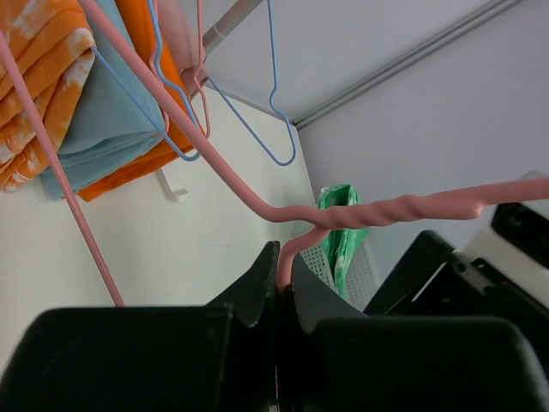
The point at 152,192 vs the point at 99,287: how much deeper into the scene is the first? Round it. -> 12 cm
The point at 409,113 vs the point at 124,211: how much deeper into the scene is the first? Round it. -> 39 cm
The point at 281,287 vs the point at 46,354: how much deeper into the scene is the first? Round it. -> 7 cm
